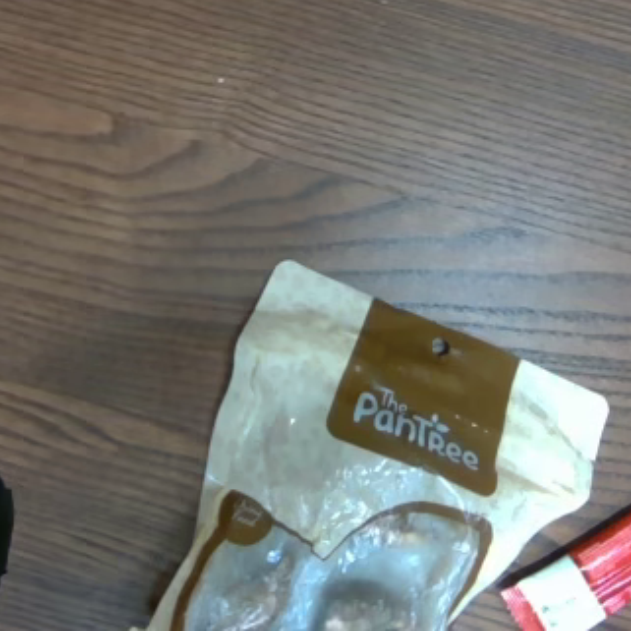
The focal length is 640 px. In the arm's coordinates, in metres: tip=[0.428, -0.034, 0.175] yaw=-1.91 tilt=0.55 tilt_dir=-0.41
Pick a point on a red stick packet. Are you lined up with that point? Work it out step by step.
Red stick packet: pixel (616, 563)
Going straight down, the gripper lands at: (319, 400)
Gap right in the picture ~ 0.125 m
Gap up in the picture ~ -0.068 m
Picture right, in the arm's axes = (cos(yaw), sin(yaw)) = (cos(-1.91), sin(-1.91)) = (-0.333, -0.943)
Picture up, in the arm's axes = (-sin(yaw), cos(yaw)) = (0.943, -0.333)
Move = gap right * picture right + gap up * picture up = 0.125 * (-0.333, -0.943) + (-0.068) * (0.943, -0.333) = (-0.106, -0.095) m
New position = tip + move = (0.428, -0.034) + (-0.106, -0.095) = (0.322, -0.129) m
Distance to move = sqrt((-0.106)**2 + (-0.095)**2) = 0.142 m
Lined up (within 0.02 m)? 0.142 >= 0.02, so no
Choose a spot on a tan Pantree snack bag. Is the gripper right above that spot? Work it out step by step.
Tan Pantree snack bag: pixel (405, 443)
Going straight down, the gripper lands at: (319, 400)
Gap right in the picture ~ 0.033 m
Gap up in the picture ~ -0.016 m
Picture right, in the arm's axes = (cos(yaw), sin(yaw)) = (cos(-1.91), sin(-1.91)) = (-0.333, -0.943)
Picture up, in the arm's axes = (-sin(yaw), cos(yaw)) = (0.943, -0.333)
Move = gap right * picture right + gap up * picture up = 0.033 * (-0.333, -0.943) + (-0.016) * (0.943, -0.333) = (-0.026, -0.026) m
New position = tip + move = (0.428, -0.034) + (-0.026, -0.026) = (0.402, -0.060) m
Distance to move = sqrt((-0.026)**2 + (-0.026)**2) = 0.037 m
Lined up (within 0.02 m)? 0.037 >= 0.02, so no
